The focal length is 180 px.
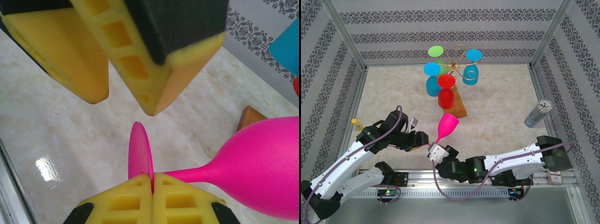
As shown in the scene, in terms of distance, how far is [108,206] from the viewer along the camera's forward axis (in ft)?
0.21

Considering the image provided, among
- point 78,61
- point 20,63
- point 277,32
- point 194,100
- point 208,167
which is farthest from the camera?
point 277,32

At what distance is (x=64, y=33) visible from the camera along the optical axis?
0.10m

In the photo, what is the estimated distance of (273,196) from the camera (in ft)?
0.38

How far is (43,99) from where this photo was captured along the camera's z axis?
0.30 meters

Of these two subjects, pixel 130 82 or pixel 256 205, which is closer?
pixel 130 82

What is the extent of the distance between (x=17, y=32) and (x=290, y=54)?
0.981ft

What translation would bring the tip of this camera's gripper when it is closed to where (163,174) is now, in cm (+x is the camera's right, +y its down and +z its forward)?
(0.6, -0.6, -0.5)

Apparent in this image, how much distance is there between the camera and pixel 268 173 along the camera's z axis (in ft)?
0.38

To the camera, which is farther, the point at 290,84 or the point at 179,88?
the point at 290,84

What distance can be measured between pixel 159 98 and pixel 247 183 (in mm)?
96

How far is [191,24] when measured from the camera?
0.05 metres

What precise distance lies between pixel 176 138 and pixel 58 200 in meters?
0.21

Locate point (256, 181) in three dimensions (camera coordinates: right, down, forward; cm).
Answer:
(6.9, 4.3, 11.7)

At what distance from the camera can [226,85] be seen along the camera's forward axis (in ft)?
1.70

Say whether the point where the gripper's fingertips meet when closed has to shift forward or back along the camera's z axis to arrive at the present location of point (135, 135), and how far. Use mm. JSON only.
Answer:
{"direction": "forward", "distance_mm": 34}

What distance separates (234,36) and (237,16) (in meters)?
0.07

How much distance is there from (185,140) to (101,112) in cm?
16.2

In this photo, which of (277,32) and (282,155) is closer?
(282,155)

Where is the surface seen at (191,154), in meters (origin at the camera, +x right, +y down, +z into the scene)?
(0.076, 0.074, 0.332)

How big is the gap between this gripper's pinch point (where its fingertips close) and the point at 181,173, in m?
0.04

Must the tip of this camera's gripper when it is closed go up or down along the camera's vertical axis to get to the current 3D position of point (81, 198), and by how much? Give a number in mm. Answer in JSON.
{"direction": "down", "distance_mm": 72}

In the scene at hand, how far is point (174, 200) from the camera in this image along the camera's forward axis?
0.07m

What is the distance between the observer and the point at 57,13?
9.6 cm

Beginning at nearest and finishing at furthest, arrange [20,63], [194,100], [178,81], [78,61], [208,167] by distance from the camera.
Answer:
[178,81]
[78,61]
[208,167]
[20,63]
[194,100]

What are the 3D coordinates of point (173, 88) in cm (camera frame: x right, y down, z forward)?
(0.8, -0.9, 6.4)

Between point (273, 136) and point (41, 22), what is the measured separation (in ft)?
0.51
